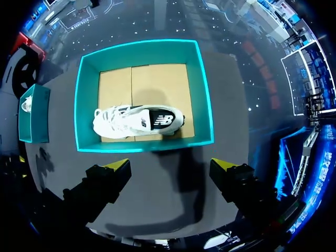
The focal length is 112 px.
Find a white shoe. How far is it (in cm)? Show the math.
Location: (137, 120)
Opposite edges: (137, 106), (140, 136)
Size in pixels = sqrt((140 - 137)**2 + (136 - 106)**2) = 30 px
True size ~ 8.1 cm
Distance = focal length * true size / size in pixels = 112 * 8.1 / 30 = 30.2 cm
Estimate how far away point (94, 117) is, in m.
0.332
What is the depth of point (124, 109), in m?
0.301
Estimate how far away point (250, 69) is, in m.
0.447
